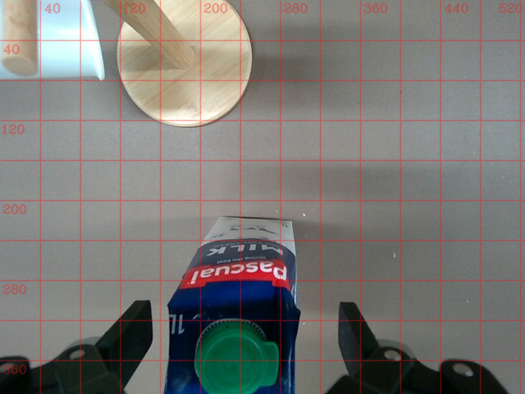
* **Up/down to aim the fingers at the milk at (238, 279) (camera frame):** up
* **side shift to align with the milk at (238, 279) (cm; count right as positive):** -0.3
